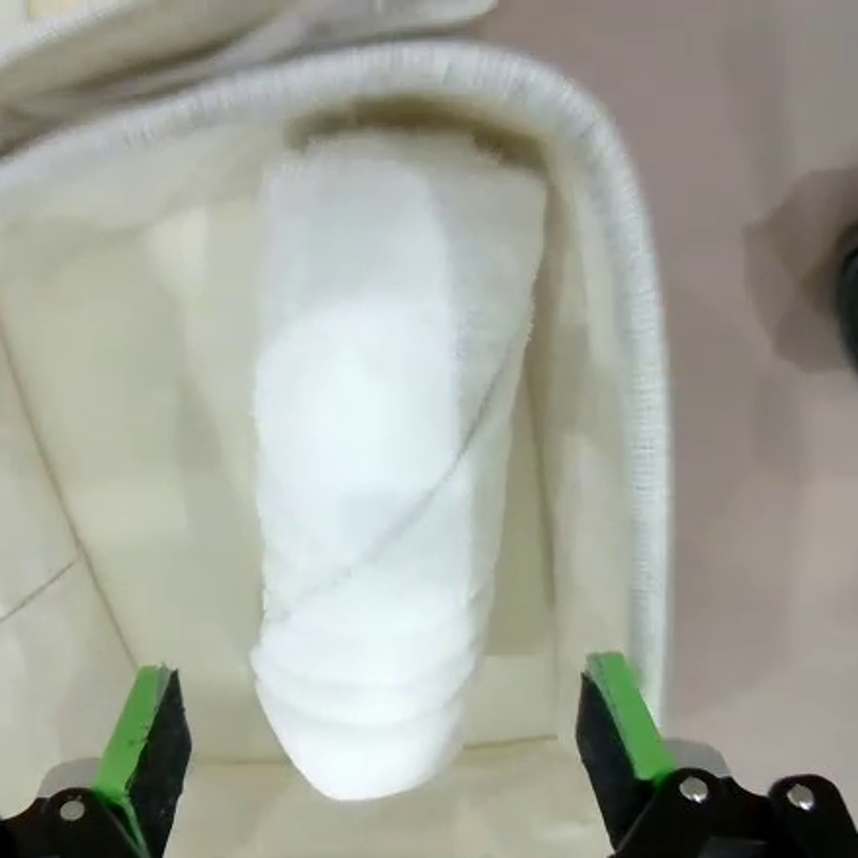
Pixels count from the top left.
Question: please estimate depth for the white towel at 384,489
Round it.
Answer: 19 cm, roughly.

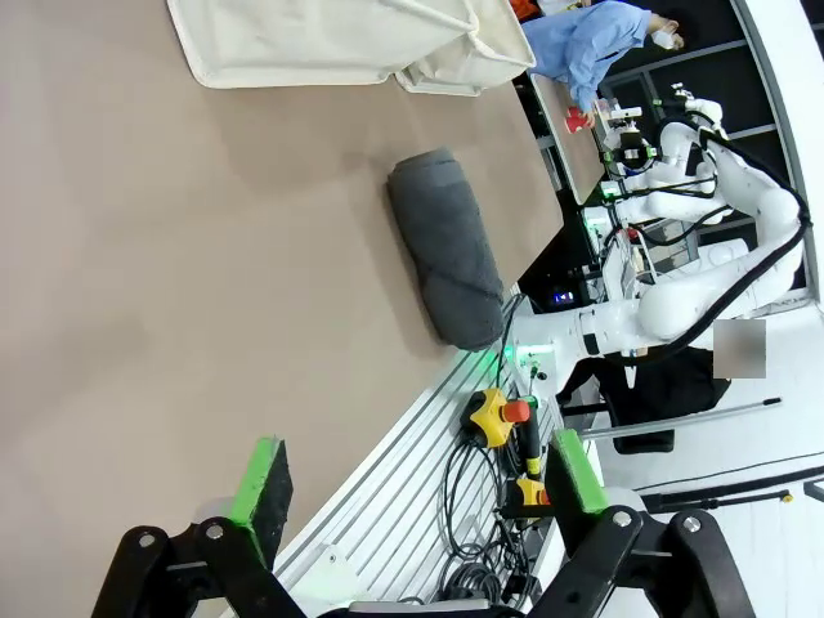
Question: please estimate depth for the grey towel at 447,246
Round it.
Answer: 44 cm, roughly.

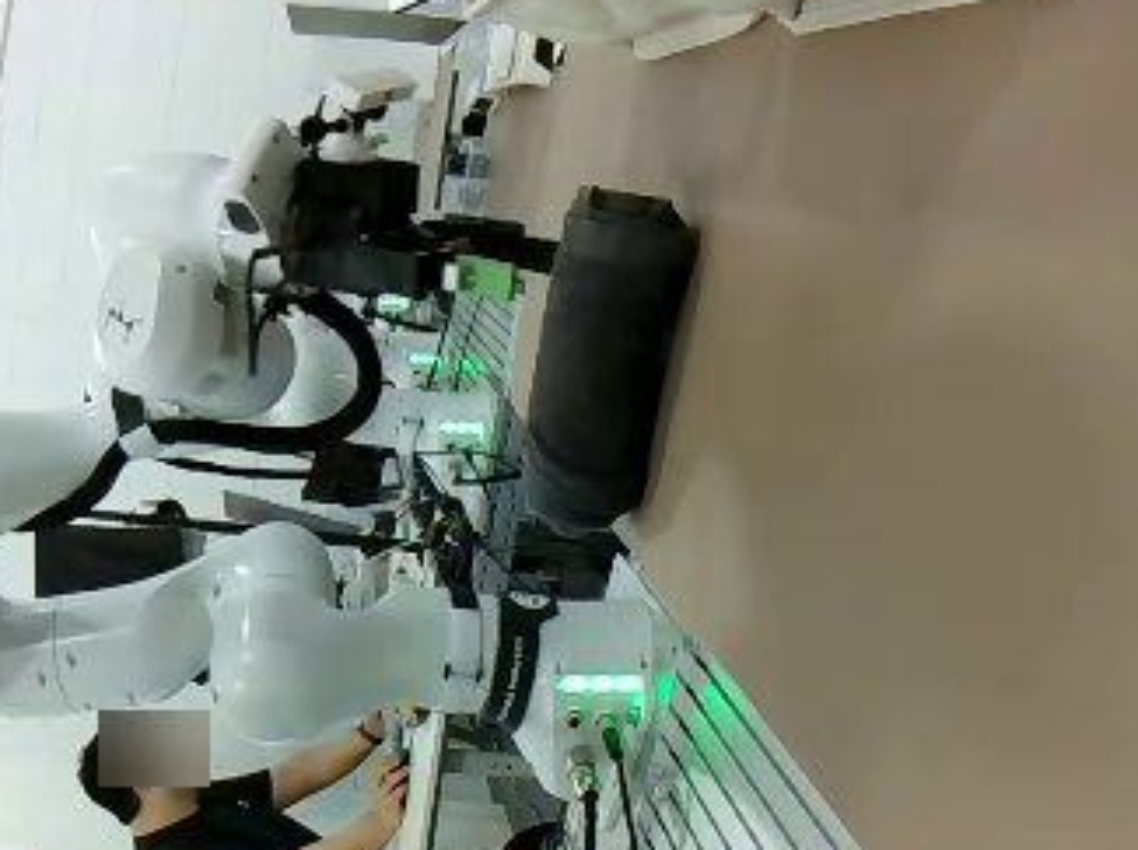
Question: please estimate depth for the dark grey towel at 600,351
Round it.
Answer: 73 cm, roughly.

